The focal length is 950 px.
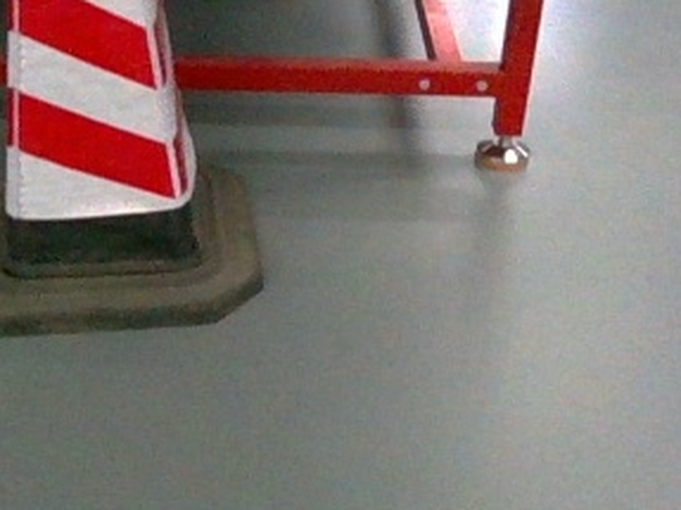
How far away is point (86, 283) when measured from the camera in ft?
3.525

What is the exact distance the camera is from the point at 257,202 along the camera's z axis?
1.319 meters

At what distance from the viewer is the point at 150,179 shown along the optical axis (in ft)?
3.480

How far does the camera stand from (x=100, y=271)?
1.086 meters

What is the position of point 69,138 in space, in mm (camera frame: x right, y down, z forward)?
(-297, -127, 1022)

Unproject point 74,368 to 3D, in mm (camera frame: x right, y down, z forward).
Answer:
(-283, 122, 997)

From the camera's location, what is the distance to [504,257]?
122.8 cm

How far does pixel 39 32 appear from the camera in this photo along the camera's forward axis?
96.9 cm

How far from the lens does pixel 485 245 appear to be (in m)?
1.250

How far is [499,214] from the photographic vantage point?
1.321m

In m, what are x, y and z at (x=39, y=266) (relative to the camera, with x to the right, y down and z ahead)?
(-0.348, 0.014, 1.075)

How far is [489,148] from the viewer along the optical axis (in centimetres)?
143.9
